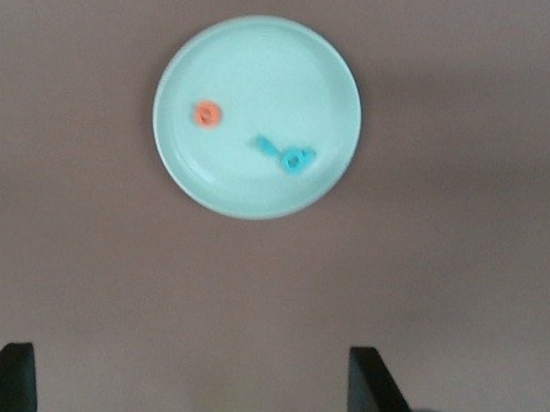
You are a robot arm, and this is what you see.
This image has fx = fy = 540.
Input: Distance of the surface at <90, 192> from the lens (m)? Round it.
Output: 0.55 meters
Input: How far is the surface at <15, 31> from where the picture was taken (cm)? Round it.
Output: 47 centimeters
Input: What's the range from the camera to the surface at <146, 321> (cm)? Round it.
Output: 63 centimeters
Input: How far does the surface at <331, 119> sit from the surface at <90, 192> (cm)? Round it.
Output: 26 centimeters
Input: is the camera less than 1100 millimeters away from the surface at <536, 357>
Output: yep
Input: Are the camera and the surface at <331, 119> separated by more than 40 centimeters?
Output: yep
